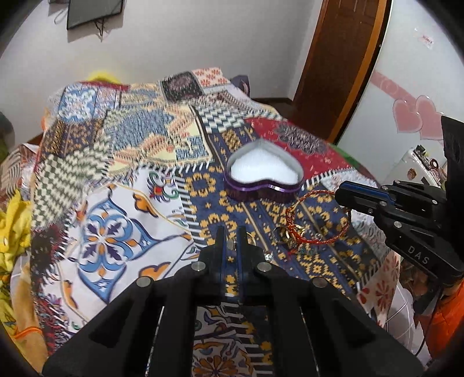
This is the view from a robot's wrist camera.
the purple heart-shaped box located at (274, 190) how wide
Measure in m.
approximately 0.099 meters
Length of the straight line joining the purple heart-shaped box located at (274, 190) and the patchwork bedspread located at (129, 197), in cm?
approximately 16.9 centimeters
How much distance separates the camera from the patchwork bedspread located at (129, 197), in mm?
approximately 180 millimeters
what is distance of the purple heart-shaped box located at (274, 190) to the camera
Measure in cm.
approximately 20.5 centimeters
